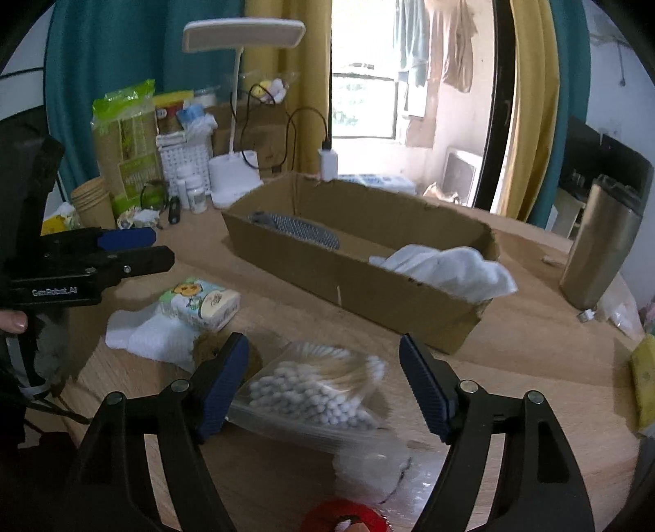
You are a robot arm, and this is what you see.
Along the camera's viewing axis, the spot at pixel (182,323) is 193 millimeters out.
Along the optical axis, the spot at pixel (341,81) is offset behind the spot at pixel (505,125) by 1008 millimeters.
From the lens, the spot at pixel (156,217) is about 359 millimeters away.
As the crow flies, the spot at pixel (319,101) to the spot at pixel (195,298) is 513 millimeters.
